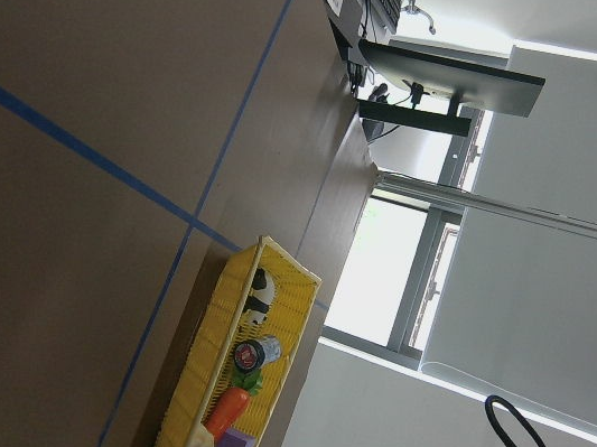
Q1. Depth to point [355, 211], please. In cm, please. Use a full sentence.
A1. In camera coordinates, point [355, 211] has a depth of 130.1 cm.

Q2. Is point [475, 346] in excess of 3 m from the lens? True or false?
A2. False

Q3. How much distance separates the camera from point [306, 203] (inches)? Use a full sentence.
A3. In camera coordinates, point [306, 203] has a depth of 37.9 in.

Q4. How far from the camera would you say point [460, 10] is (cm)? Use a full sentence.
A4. In camera coordinates, point [460, 10] has a depth of 250.8 cm.

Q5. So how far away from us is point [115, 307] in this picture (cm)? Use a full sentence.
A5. The camera is separated from point [115, 307] by 53.5 cm.

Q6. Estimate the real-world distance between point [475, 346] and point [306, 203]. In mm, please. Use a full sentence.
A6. From point [475, 346] to point [306, 203] it is 1654 mm.

